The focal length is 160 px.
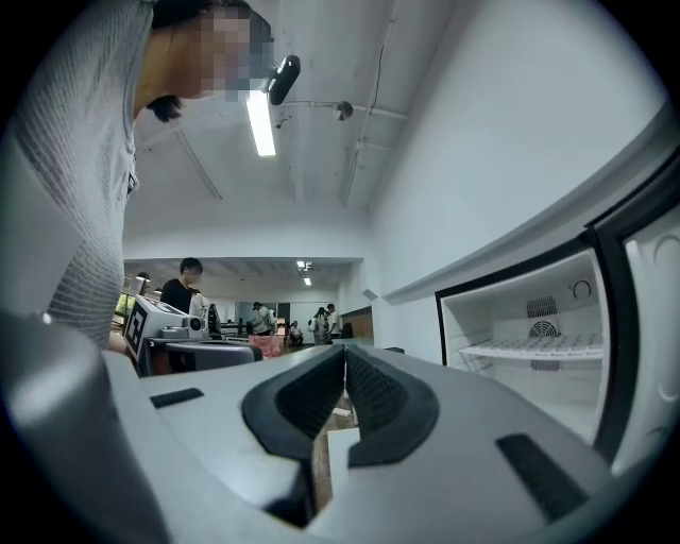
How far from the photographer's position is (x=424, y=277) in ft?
4.472

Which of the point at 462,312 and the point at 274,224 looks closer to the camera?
the point at 462,312

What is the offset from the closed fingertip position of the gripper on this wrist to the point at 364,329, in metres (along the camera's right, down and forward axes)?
(0.455, 1.394, 3.340)

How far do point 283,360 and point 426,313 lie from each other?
1.654 metres

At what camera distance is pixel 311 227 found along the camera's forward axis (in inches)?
101.82

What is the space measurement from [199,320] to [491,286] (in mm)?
2670

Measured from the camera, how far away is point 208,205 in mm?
2376

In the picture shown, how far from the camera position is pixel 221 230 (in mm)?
2299

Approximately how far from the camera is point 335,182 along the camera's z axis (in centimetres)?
249.4

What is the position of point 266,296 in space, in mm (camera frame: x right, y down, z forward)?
(-2329, 925, 4407)

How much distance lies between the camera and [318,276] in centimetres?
485.0

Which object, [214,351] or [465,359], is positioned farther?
[465,359]

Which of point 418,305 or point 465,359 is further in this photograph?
point 418,305

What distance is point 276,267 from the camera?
4.388 m

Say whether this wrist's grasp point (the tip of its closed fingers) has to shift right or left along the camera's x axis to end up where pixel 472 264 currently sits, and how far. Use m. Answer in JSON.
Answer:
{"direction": "right", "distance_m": 0.885}

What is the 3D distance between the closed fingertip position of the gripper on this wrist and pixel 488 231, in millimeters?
1029

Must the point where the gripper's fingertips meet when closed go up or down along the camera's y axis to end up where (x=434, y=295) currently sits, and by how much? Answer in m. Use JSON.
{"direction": "down", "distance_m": 0.223}

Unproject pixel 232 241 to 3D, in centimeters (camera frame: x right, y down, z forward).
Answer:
(-183.6, -39.0, 228.0)

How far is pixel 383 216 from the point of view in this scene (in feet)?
7.395

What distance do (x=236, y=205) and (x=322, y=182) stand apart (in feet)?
5.300

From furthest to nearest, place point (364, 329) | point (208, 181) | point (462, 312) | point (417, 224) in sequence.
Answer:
point (364, 329), point (208, 181), point (417, 224), point (462, 312)

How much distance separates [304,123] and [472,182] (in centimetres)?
183.4

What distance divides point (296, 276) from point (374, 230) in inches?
120.01

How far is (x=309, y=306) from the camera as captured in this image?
474.3cm

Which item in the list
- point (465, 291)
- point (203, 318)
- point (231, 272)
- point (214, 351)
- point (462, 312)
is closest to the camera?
point (214, 351)

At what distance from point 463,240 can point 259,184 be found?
2.944 metres

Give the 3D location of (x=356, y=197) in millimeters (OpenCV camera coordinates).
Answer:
(198, -1191, 2651)
